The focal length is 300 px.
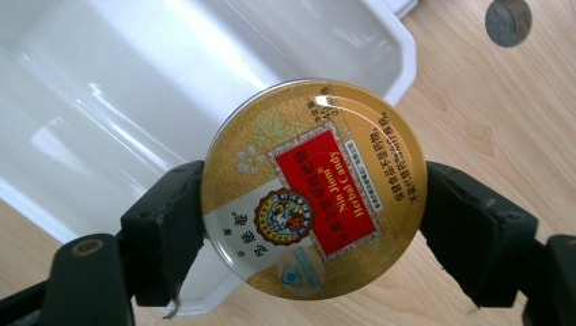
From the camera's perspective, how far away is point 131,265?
69mm

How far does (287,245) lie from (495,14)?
323 millimetres

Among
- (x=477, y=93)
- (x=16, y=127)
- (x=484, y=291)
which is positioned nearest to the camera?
(x=484, y=291)

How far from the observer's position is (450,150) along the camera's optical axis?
0.284 meters

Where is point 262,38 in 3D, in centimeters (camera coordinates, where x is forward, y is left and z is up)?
(25.5, 2.1, 10.7)

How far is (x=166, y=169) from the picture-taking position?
0.252m

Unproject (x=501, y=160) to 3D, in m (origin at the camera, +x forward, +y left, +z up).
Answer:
(0.292, -0.213, 0.002)

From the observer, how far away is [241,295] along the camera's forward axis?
0.269 m

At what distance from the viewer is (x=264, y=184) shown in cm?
8.4

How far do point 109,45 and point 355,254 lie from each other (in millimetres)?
257

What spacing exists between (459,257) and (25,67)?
316 millimetres

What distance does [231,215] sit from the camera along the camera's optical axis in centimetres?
8.6

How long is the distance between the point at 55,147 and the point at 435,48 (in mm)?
345

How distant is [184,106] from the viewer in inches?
9.88

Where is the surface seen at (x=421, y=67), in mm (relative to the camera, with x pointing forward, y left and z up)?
(275, -126, 89)

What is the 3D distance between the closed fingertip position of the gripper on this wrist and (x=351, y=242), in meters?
0.031

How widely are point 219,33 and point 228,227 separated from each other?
21.3 centimetres

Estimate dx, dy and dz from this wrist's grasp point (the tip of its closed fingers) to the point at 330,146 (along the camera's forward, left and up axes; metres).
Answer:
(-0.029, -0.003, 0.011)

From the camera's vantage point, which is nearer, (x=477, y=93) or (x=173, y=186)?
(x=173, y=186)

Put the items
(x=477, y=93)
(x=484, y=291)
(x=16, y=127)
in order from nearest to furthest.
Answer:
(x=484, y=291)
(x=16, y=127)
(x=477, y=93)

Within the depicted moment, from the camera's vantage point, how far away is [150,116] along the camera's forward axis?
24.8cm

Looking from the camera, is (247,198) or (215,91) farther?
(215,91)

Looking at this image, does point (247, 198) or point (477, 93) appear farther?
point (477, 93)

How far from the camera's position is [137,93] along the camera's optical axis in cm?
24.6

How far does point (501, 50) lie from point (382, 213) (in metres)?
0.293

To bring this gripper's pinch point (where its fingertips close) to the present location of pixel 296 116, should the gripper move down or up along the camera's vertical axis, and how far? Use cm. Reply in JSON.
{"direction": "up", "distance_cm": 1.9}

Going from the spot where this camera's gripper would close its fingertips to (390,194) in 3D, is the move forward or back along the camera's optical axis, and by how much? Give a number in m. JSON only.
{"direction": "back", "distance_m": 0.025}
